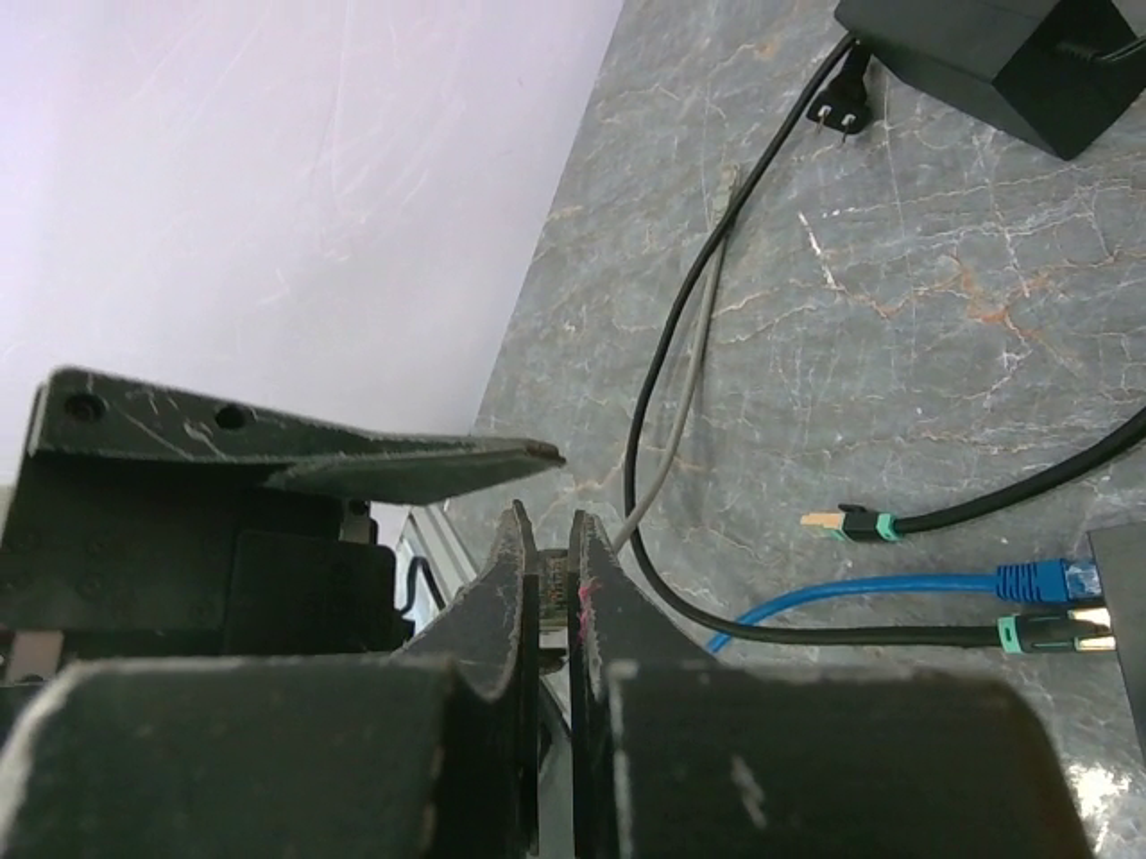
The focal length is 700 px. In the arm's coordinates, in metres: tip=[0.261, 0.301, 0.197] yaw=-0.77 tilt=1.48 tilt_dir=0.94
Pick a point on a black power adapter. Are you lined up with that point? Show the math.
Black power adapter: at (1012, 63)
Spot straight below the gripper: (990, 632)
Offset right in the picture ≈ 0.086 m
Offset up in the picture ≈ 0.157 m
Picture right, in the arm's axes = (cos(yaw), sin(yaw)) = (cos(-0.77), sin(-0.77)) = (0.718, -0.696)
Picture up, in the arm's axes = (-sin(yaw), cos(yaw)) = (0.696, 0.718)
Move = offset right × picture right + offset up × picture up = 0.086 × (0.718, -0.696) + 0.157 × (0.696, 0.718) = (0.171, 0.053) m
New position = tip + move = (0.261, 0.301) + (0.171, 0.053) = (0.432, 0.354) m
Length of the move = √(0.171² + 0.053²) = 0.179 m
Lined up (within 0.02 m)? 0.179 ≥ 0.02, so no
